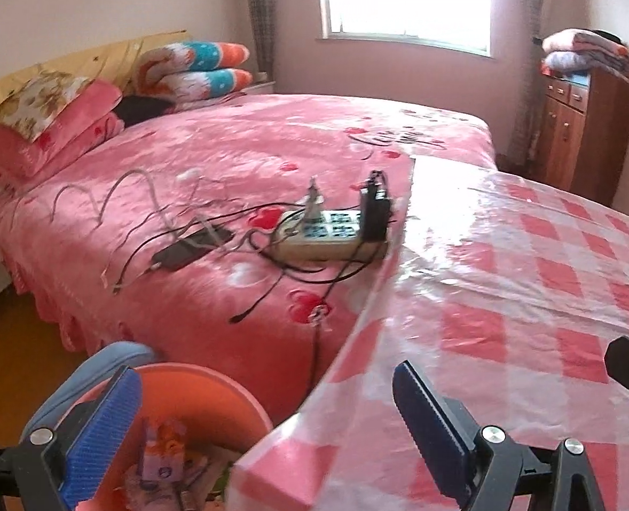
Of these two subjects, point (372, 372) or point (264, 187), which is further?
point (264, 187)

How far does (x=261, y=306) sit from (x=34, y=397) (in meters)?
0.946

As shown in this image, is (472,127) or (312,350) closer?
(312,350)

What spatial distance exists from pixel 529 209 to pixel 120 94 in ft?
5.495

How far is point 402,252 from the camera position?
1.029 ft

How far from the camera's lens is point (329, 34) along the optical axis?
2.410 metres

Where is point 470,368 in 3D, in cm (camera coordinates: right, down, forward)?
(11.4, 7.7, 20.5)

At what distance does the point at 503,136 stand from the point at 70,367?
3053 millimetres

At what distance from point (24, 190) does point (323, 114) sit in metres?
1.261

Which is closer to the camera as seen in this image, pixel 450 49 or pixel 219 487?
pixel 219 487

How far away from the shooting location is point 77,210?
2.163 ft

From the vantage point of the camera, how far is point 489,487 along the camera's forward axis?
0.050m

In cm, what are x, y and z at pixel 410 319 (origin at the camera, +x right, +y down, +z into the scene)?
(7.6, 4.8, 24.5)

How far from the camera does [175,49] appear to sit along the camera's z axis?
1.479 m

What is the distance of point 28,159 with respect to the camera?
34.04 inches

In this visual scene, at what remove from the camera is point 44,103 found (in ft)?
2.903

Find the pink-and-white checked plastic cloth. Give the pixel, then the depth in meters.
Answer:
(511,313), 0.248 meters

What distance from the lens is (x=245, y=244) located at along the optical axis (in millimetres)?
515
